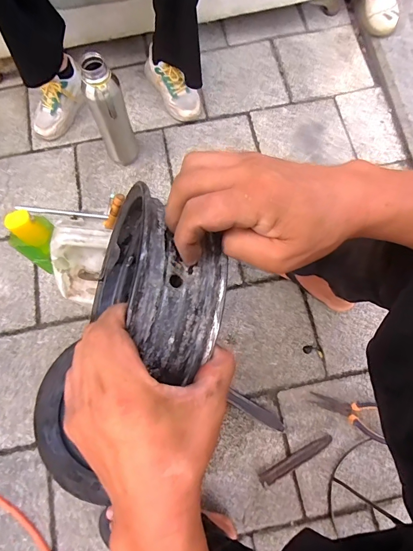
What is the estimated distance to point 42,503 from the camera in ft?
2.37

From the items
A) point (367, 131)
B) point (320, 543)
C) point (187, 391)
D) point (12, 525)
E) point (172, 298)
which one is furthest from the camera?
point (367, 131)

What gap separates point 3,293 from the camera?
0.85 meters

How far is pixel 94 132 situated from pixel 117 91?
0.828ft

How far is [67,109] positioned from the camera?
94.4 cm

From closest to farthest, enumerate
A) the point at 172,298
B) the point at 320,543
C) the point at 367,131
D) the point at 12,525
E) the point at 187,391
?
the point at 187,391, the point at 172,298, the point at 320,543, the point at 12,525, the point at 367,131

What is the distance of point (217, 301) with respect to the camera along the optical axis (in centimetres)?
27.3

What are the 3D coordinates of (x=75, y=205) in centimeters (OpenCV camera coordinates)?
(-34.0, -18.1, 92.5)

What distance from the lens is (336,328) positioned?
832mm

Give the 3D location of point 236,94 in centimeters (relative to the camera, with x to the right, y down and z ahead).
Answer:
(8.6, -52.1, 102.3)

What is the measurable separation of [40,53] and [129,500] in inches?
37.30

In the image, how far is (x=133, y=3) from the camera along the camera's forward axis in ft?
2.93

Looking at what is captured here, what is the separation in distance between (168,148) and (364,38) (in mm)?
669

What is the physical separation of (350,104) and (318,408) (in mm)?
817

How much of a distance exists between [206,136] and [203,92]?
0.15 meters

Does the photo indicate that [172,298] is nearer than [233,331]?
Yes

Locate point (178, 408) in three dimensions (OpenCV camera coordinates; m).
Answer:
(-0.019, 0.088, 0.236)

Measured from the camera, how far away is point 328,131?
982mm

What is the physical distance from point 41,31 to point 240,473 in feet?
3.46

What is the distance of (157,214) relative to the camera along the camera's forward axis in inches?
11.68

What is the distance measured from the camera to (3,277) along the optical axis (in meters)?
0.86

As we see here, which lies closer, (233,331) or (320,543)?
(320,543)

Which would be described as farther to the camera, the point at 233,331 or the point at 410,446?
the point at 233,331
